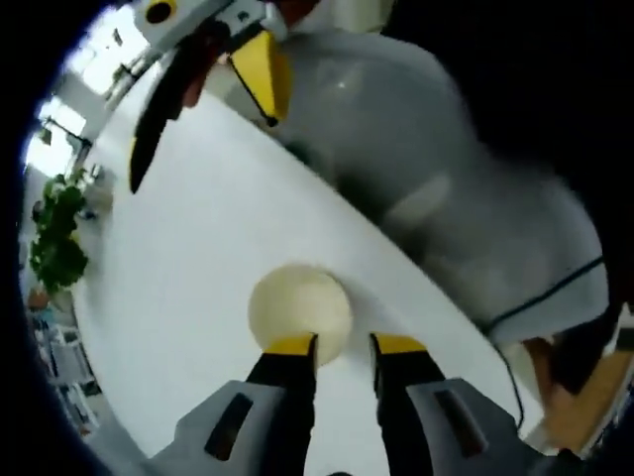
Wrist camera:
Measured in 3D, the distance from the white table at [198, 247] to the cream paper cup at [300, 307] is 23 centimetres.
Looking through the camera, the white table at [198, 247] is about 26 centimetres away.
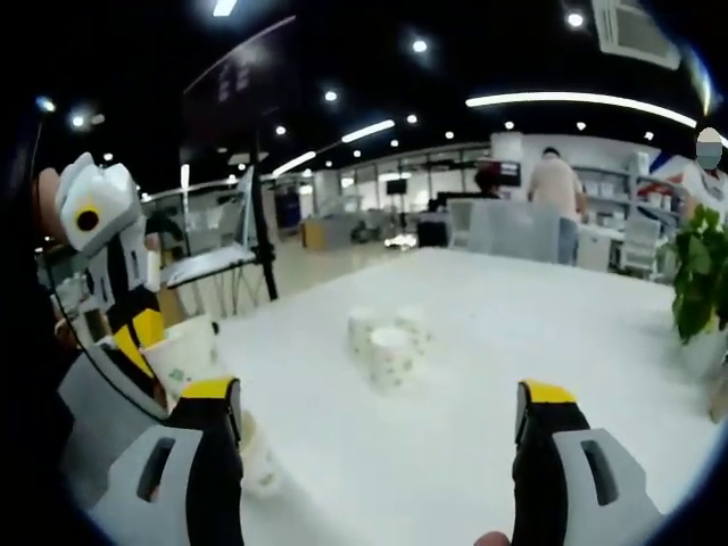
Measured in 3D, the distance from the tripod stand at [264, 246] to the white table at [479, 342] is 70 centimetres.
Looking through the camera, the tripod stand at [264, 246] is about 75 centimetres away.
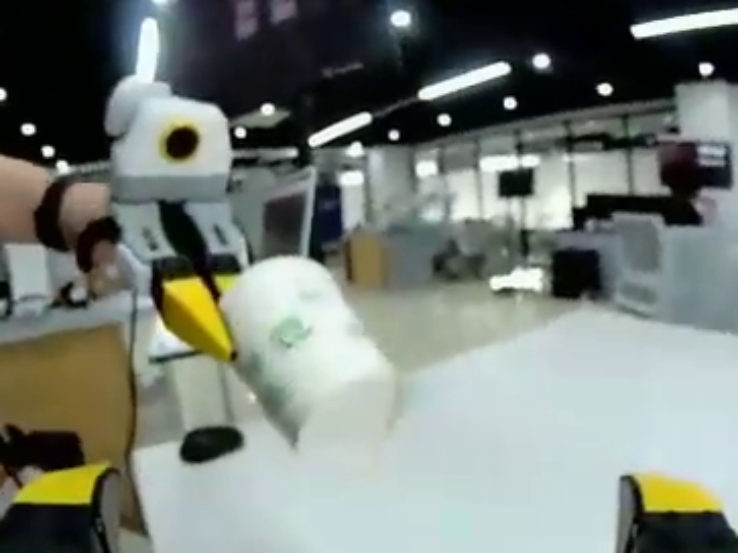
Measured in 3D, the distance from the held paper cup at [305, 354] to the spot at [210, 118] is 17 centimetres.
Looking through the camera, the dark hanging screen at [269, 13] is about 63 centimetres away.
